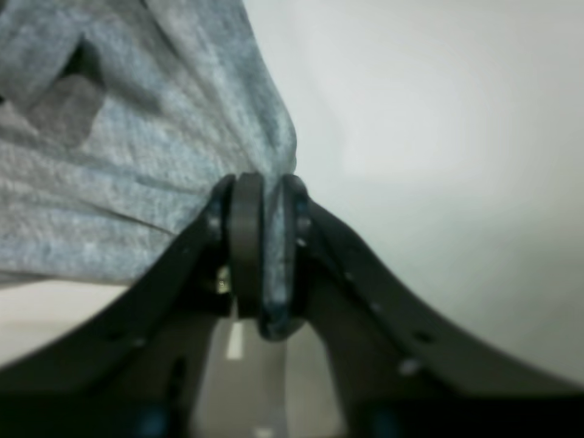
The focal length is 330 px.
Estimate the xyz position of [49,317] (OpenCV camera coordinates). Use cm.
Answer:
(-7.5, 3.1, 10.2)

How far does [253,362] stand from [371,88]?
3.81 inches

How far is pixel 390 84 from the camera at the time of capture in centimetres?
10.6

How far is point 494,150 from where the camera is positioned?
0.111 m

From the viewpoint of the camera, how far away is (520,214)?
113mm

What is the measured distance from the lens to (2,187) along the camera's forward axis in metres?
0.101

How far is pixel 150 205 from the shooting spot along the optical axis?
4.16 inches

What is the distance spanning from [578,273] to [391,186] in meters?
0.075

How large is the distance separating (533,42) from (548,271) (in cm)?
7.7

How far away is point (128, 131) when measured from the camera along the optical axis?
0.104 meters

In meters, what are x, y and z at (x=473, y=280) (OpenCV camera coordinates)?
(0.061, 0.021, 0.112)

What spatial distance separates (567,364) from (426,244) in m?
0.072

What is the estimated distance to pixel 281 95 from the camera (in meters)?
0.102

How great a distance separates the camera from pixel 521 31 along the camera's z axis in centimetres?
10.8

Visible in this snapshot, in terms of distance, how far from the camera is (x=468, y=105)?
109 mm

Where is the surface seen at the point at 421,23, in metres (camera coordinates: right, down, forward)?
(0.041, -0.061, 0.105)

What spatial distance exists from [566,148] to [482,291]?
0.185 ft

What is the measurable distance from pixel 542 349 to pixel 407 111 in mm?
97
